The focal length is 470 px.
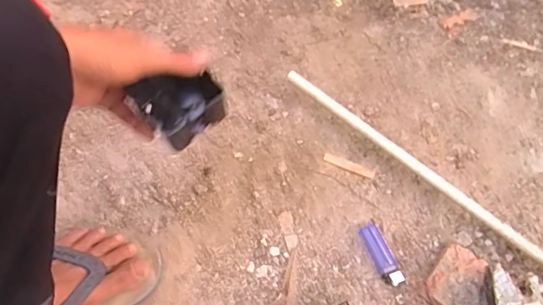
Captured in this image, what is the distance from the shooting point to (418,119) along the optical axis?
694mm

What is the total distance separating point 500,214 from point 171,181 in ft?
1.464

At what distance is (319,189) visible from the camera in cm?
64.4

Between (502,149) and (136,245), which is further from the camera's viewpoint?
(502,149)

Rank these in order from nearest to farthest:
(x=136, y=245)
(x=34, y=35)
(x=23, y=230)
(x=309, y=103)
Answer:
(x=34, y=35), (x=23, y=230), (x=136, y=245), (x=309, y=103)

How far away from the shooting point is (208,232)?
0.609 metres

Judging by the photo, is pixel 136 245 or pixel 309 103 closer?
pixel 136 245

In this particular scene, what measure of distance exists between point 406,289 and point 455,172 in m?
0.186

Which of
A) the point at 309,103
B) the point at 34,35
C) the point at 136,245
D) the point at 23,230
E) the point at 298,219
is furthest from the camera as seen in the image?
the point at 309,103

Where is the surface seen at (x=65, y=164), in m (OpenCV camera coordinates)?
(-0.290, 0.017, 0.656)

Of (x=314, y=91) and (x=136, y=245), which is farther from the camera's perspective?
(x=314, y=91)

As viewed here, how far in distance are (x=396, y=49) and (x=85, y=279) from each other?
0.562 m

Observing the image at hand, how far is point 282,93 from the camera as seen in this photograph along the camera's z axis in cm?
71.2

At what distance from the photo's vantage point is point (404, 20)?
776 mm

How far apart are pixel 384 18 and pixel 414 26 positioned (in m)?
0.051

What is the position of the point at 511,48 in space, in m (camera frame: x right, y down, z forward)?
(0.387, -0.168, 0.752)

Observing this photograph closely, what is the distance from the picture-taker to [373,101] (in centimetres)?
70.9

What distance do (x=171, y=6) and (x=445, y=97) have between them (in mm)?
472

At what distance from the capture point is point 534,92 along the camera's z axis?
71.5cm

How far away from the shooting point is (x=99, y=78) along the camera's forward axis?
0.393 meters

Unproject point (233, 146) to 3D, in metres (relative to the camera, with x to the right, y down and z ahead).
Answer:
(-0.055, -0.009, 0.673)

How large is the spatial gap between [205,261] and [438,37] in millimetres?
510

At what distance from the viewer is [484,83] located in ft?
2.379
